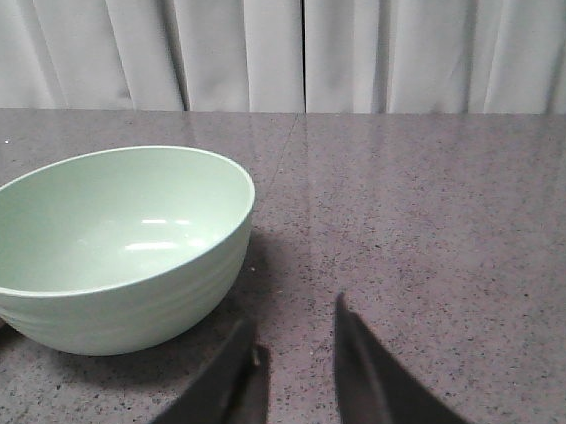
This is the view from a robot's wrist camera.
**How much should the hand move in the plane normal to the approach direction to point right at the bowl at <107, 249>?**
left 16.2 centimeters; down 10.4 centimeters

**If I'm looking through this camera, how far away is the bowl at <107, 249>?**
42.6 centimeters

